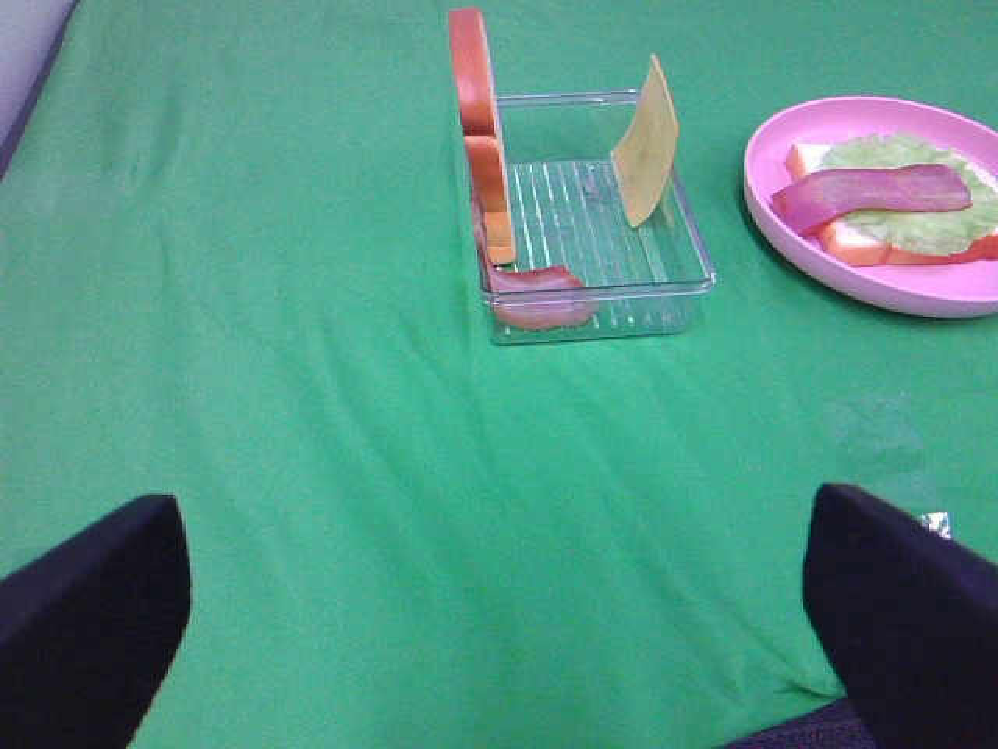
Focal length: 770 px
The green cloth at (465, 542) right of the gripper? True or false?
false
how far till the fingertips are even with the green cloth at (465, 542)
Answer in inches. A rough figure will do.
9 inches
